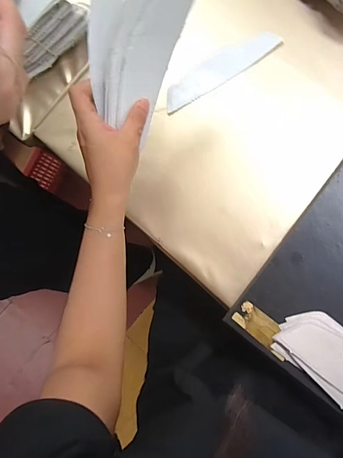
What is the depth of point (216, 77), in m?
0.496
